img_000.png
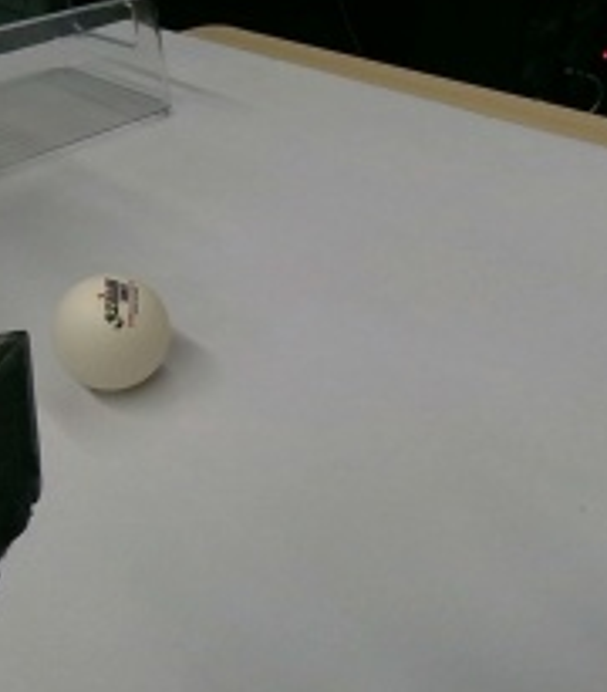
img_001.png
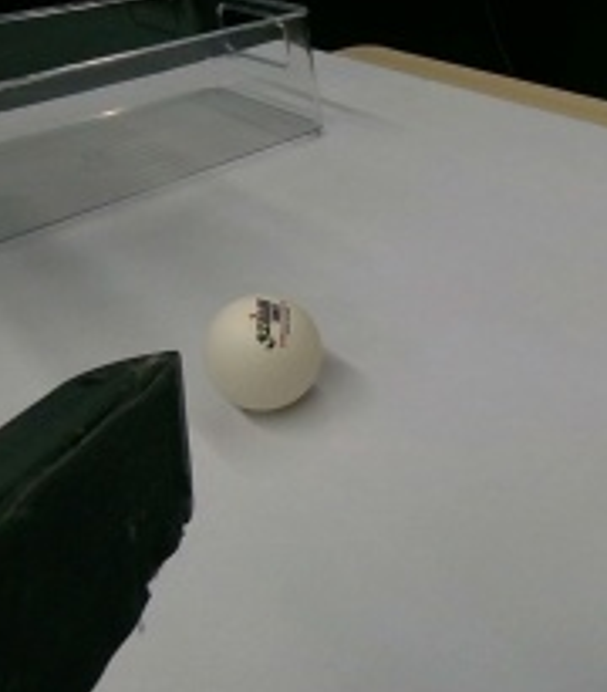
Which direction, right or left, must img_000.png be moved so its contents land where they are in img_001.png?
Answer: right
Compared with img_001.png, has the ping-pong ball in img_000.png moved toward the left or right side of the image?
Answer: left
